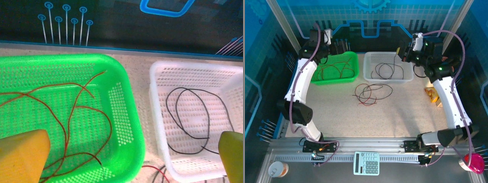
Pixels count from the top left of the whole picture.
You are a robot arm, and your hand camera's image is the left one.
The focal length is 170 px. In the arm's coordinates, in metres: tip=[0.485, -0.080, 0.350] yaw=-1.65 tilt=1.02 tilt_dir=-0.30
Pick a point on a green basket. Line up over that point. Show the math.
Green basket: at (131, 122)
Spot straight below the gripper: (81, 163)
Offset right in the picture ≈ 0.082 m
Offset up in the picture ≈ 0.076 m
Picture right, in the arm's axes = (cos(yaw), sin(yaw)) = (cos(-1.65), sin(-1.65)) = (-0.079, -0.997)
Picture up, in the arm's axes = (-sin(yaw), cos(yaw)) = (0.997, -0.079)
Move = offset right * picture right + offset up * picture up = 0.082 * (-0.079, -0.997) + 0.076 * (0.997, -0.079) = (0.069, -0.088) m
Target = tip + move = (0.485, -0.080) + (0.069, -0.088) = (0.554, -0.168) m
Distance to move = sqrt(0.069^2 + (-0.088)^2) = 0.112 m
Lined up already (within 0.02 m)? 0.112 >= 0.02, so no
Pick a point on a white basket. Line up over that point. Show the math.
White basket: at (159, 117)
Spot straight below the gripper: (81, 163)
Offset right in the picture ≈ 0.139 m
Offset up in the picture ≈ 0.086 m
Picture right, in the arm's axes = (cos(yaw), sin(yaw)) = (cos(-1.65), sin(-1.65)) = (-0.079, -0.997)
Picture up, in the arm's axes = (-sin(yaw), cos(yaw)) = (0.997, -0.079)
Move = offset right * picture right + offset up * picture up = 0.139 * (-0.079, -0.997) + 0.086 * (0.997, -0.079) = (0.075, -0.145) m
Target = tip + move = (0.485, -0.080) + (0.075, -0.145) = (0.560, -0.225) m
Distance to move = sqrt(0.075^2 + (-0.145)^2) = 0.163 m
Lined up already (within 0.02 m)? 0.163 >= 0.02, so no
